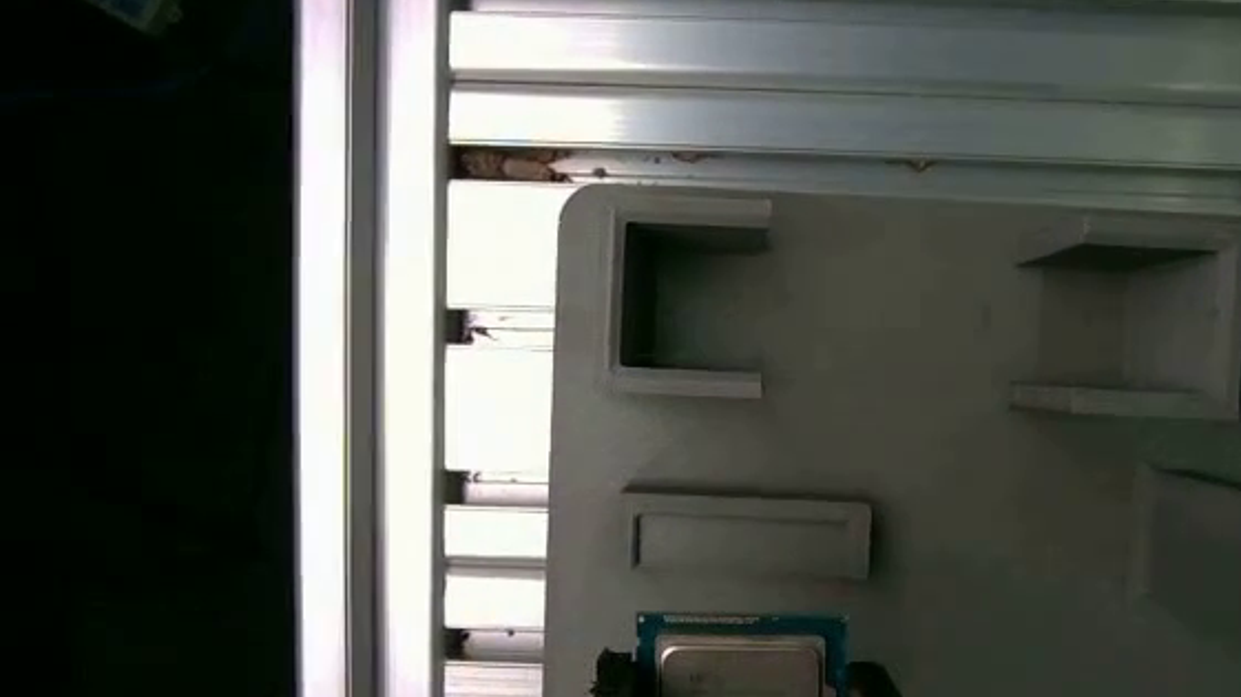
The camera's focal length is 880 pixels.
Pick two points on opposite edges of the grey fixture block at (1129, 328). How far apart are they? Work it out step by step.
Physical span ≈ 3.8 cm
Edge pixels: (1126, 414), (1134, 222)
Span in pixels = sqrt((1134 - 1126)^2 + (414 - 222)^2) = 192 px
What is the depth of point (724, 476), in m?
0.21
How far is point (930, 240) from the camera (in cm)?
20.6
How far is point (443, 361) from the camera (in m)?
0.22
